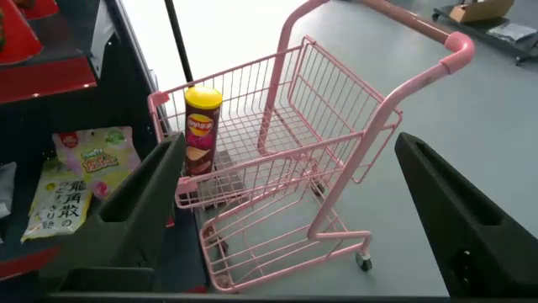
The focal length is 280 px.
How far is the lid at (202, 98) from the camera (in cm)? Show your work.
Physical span ≈ 6.6 cm
Edges: (185, 98), (222, 98)
Span in pixels = 222 - 185 = 37 px
Distance = focal length * physical span / span in pixels = 280 * 6.6 / 37 = 49.9 cm
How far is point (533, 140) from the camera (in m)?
1.638
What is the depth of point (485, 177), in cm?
145.7
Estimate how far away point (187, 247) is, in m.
1.018
